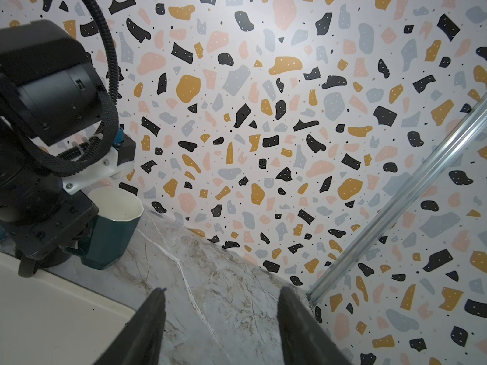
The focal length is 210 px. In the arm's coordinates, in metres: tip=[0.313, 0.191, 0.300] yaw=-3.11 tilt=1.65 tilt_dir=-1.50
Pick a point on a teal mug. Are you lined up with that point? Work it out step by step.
Teal mug: pixel (101, 248)
Where the gripper would land if lowered vertically: below the picture
Offset right in the picture ≈ -0.105 m
Offset up in the picture ≈ 0.186 m
Picture right, in the arm's axes = (cos(yaw), sin(yaw)) = (cos(-3.11), sin(-3.11)) = (-1.000, -0.032)
Picture up, in the arm's axes = (-sin(yaw), cos(yaw)) = (0.032, -1.000)
Move = offset right × picture right + offset up × picture up = -0.105 × (-1.000, -0.032) + 0.186 × (0.032, -1.000) = (0.111, -0.183) m
Goal = tip + move = (0.313, 0.191) + (0.111, -0.183) = (0.424, 0.008) m
Distance to move = √(0.111² + (-0.183)²) = 0.214 m
Lined up (within 0.02 m)? 0.214 ≥ 0.02, so no
